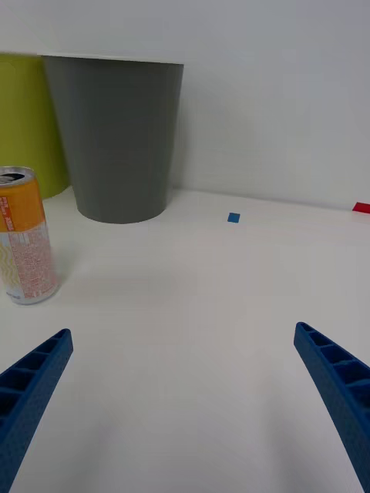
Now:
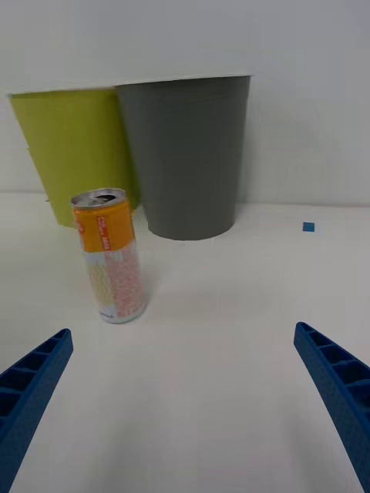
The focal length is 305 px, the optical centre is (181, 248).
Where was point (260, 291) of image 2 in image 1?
[175, 278]
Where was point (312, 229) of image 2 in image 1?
[237, 220]
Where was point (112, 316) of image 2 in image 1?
[19, 297]
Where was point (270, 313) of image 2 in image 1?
[179, 299]
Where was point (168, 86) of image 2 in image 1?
[94, 64]
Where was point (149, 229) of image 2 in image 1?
[77, 209]
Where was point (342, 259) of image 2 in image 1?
[256, 251]
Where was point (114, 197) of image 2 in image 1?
[22, 176]
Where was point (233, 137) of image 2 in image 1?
[163, 124]
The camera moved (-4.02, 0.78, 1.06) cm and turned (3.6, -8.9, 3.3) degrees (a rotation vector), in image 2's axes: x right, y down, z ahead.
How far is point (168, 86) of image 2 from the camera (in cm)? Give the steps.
Match in image 1: (94, 64)
Lens distortion: too large to triangulate
Depth ~ 35.9 cm
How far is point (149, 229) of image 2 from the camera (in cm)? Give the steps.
Match in image 1: (77, 209)
Lens distortion: small
With the camera's turn undone = (77, 209) rotated by (-3.6, 8.9, -3.3) degrees = (127, 234)
Disparity in x = 127 - 149 = -22 px
Pixels from centre = 127 - 181 = -54 px
Depth = (focal length * move right - pixels from centre * move ahead) / disparity = (305 * (-4.02) - (-54) * 1.06) / (-22) = (-1226.1 - (-57.24)) / (-22) = -1168.86 / (-22) = 53.1 cm
